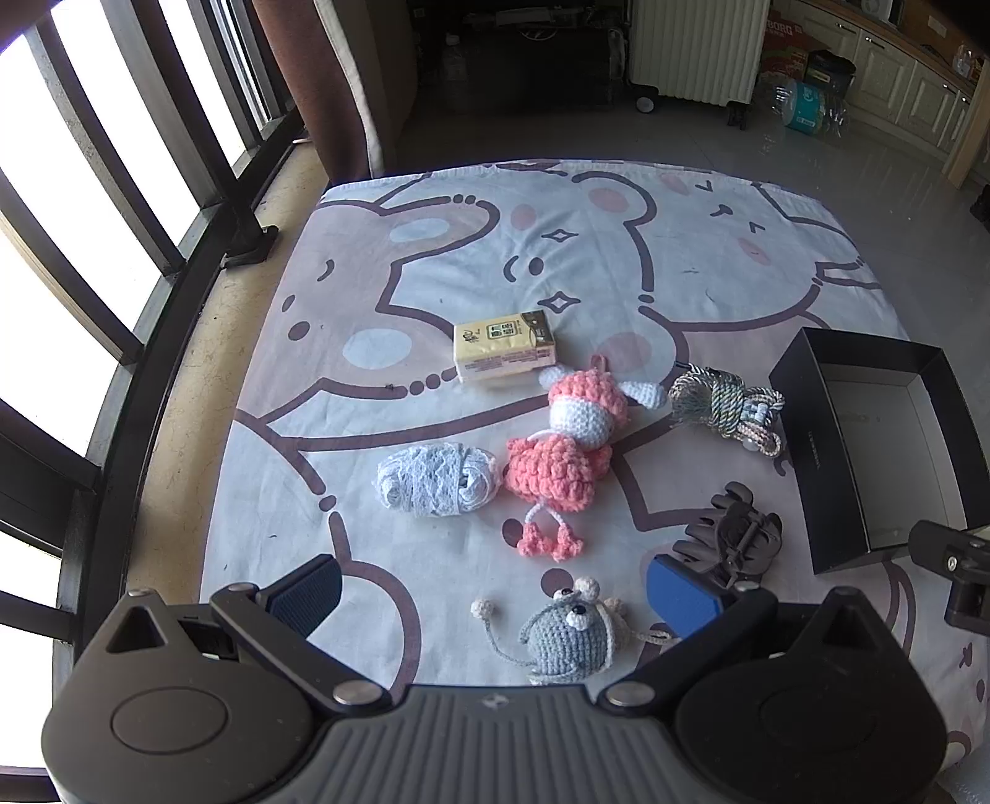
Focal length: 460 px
Turn the image a quarter turn anticlockwise: which of the grey crochet mouse or the yellow tissue pack is then nearer the right-hand edge?
Answer: The grey crochet mouse
If the picture were mirrored top-to-bottom, would the yellow tissue pack then sit nearer the top edge than the grey crochet mouse?
Answer: No
